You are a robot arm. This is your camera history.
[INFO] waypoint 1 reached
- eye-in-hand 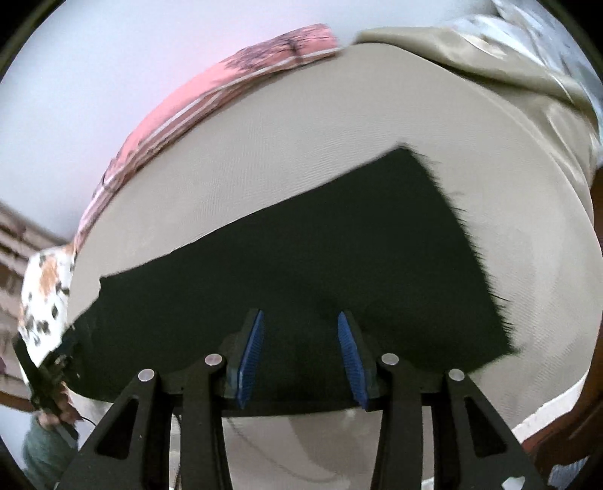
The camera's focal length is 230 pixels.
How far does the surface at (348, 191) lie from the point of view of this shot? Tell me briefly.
I'd say 20.4 centimetres.
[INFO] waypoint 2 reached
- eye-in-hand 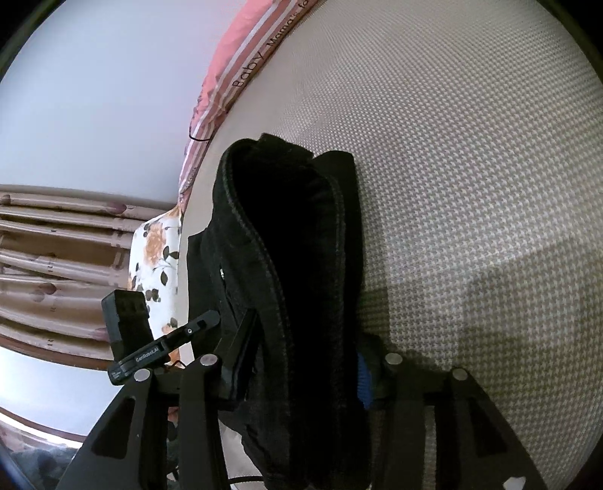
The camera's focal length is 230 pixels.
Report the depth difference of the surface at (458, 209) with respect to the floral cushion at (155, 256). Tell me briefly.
Looks like -70.8 centimetres.
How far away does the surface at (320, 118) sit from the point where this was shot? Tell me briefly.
Its depth is about 15.8 centimetres.
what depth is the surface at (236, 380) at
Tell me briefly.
7.0 centimetres.
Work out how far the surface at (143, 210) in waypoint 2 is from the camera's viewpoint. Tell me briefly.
107.3 centimetres, roughly.
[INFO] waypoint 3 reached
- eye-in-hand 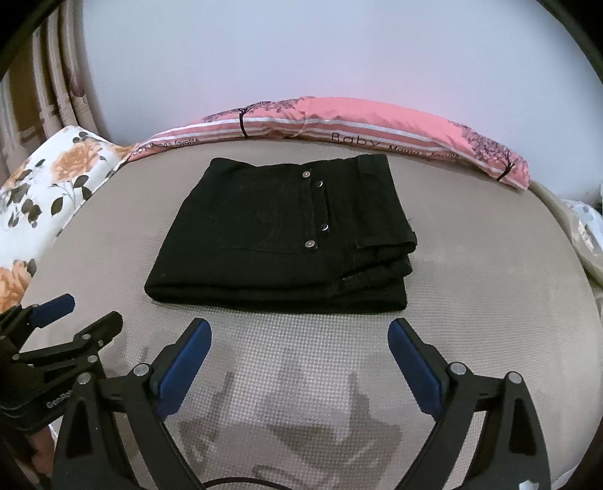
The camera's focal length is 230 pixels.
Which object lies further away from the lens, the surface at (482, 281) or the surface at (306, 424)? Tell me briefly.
It's the surface at (482, 281).
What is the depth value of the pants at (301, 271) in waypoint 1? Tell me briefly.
Looks like 19.0 centimetres.
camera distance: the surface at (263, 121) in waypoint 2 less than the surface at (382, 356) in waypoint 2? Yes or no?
No.
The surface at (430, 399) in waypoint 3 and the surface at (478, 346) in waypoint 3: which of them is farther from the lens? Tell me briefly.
The surface at (478, 346) in waypoint 3 lies farther out.
